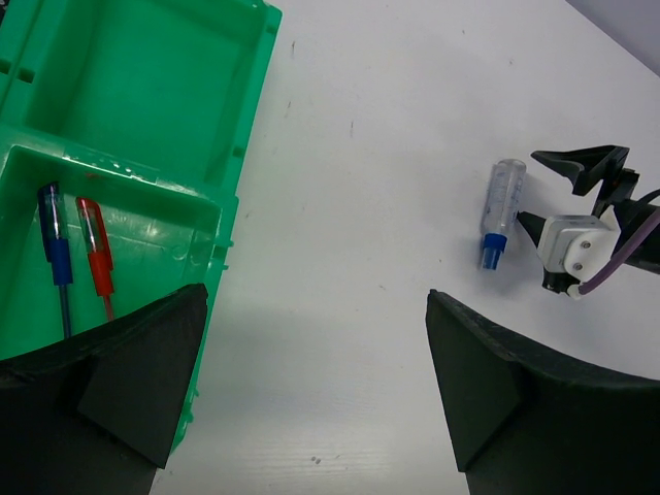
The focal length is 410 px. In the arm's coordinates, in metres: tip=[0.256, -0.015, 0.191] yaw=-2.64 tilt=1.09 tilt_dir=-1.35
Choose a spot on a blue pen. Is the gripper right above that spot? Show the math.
Blue pen: at (57, 258)
Where the gripper would land: (209, 300)
Error right in the picture ≈ -0.099 m
Error up in the picture ≈ 0.026 m
Picture right, in the arm's axes = (cos(yaw), sin(yaw)) = (cos(-2.64), sin(-2.64)) = (-0.877, -0.481)
Picture up, in the arm's axes = (-sin(yaw), cos(yaw)) = (0.481, -0.877)
Move = error right × picture right + error up × picture up = -0.099 × (-0.877, -0.481) + 0.026 × (0.481, -0.877) = (0.099, 0.025) m
Target = tip + move = (0.256, -0.015) + (0.099, 0.025) = (0.355, 0.010) m
Distance to move = √(0.099² + 0.025²) = 0.102 m
Lined up (within 0.02 m)? 0.102 ≥ 0.02, so no
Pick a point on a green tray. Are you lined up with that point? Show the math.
Green tray: at (248, 124)
Where the gripper would land: (209, 300)
Error right in the picture ≈ 0.002 m
Error up in the picture ≈ 0.110 m
Picture right, in the arm's axes = (cos(yaw), sin(yaw)) = (cos(-2.64), sin(-2.64)) = (-0.877, -0.481)
Picture up, in the arm's axes = (-sin(yaw), cos(yaw)) = (0.481, -0.877)
Move = error right × picture right + error up × picture up = 0.002 × (-0.877, -0.481) + 0.110 × (0.481, -0.877) = (0.051, -0.097) m
Target = tip + move = (0.256, -0.015) + (0.051, -0.097) = (0.307, -0.112) m
Distance to move = √(0.051² + (-0.097)²) = 0.110 m
Lined up (within 0.02 m)? 0.110 ≥ 0.02, so no
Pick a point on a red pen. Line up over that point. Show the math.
Red pen: at (96, 253)
Where the gripper would land: (209, 300)
Error right in the picture ≈ -0.077 m
Error up in the picture ≈ 0.030 m
Picture right, in the arm's axes = (cos(yaw), sin(yaw)) = (cos(-2.64), sin(-2.64)) = (-0.877, -0.481)
Picture up, in the arm's axes = (-sin(yaw), cos(yaw)) = (0.481, -0.877)
Move = error right × picture right + error up × picture up = -0.077 × (-0.877, -0.481) + 0.030 × (0.481, -0.877) = (0.082, 0.011) m
Target = tip + move = (0.256, -0.015) + (0.082, 0.011) = (0.338, -0.004) m
Distance to move = √(0.082² + 0.011²) = 0.083 m
Lined up before the move (within 0.02 m)? 0.083 ≥ 0.02, so no
